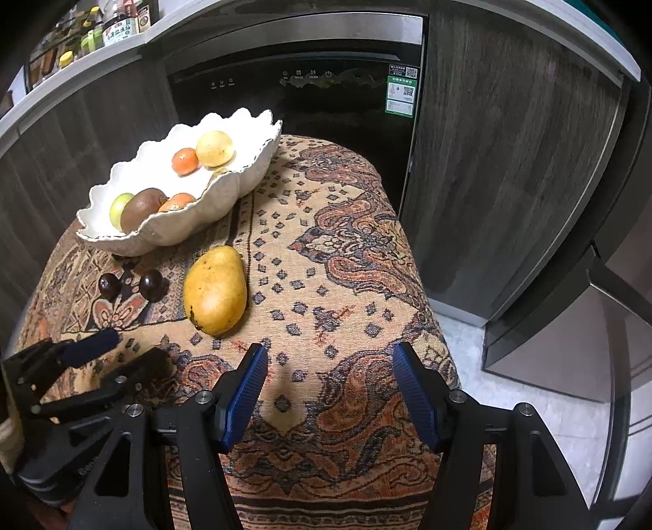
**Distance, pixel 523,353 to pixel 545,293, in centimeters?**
15.2

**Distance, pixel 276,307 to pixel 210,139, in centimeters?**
26.2

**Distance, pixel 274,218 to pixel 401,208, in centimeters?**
31.1

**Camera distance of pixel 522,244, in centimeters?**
38.9

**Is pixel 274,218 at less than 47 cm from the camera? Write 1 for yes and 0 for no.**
1

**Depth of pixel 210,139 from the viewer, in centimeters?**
27.6

